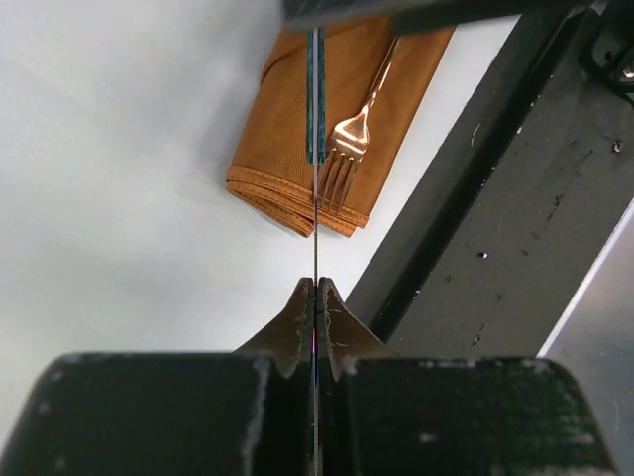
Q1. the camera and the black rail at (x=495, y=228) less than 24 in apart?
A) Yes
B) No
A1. A

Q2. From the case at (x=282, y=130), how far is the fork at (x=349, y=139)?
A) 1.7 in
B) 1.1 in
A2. A

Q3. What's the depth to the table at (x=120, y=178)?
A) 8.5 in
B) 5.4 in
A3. A

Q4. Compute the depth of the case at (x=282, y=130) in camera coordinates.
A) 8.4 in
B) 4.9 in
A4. A

